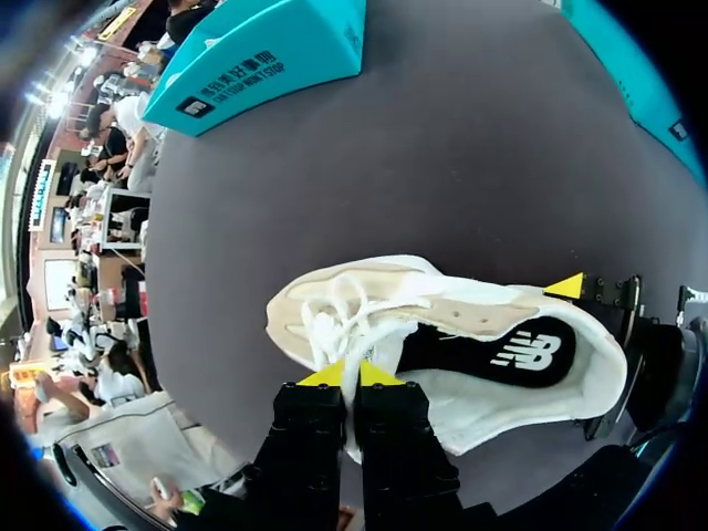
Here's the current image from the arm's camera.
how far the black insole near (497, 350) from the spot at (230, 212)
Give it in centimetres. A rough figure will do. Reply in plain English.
In the real scene, the black insole near (497, 350) and the spot at (230, 212) are separated by 35 centimetres, point to point.
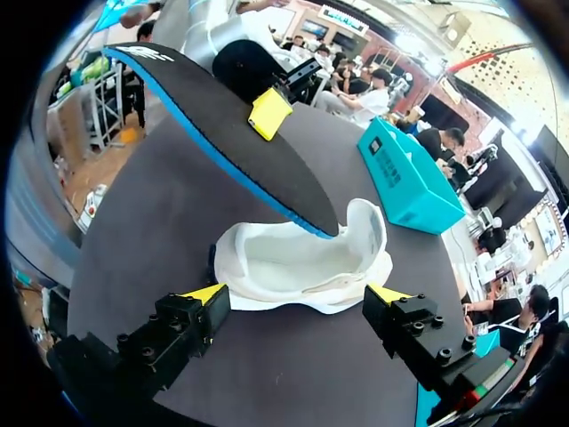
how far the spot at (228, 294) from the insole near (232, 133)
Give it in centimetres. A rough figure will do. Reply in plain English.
In the real scene, the spot at (228, 294) and the insole near (232, 133) are separated by 9 centimetres, point to point.
